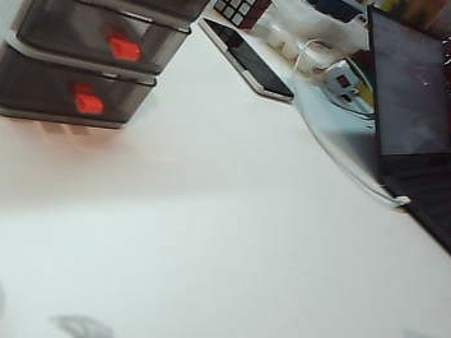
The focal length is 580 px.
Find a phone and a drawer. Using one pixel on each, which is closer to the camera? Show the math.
Phone: at (227, 38), depth ≈ 80.6 cm
Drawer: at (63, 24), depth ≈ 37.0 cm
Comparison: 37.0 < 80.6
Closer: drawer
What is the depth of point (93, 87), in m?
0.42
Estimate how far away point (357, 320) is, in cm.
44.3
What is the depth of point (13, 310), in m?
0.28
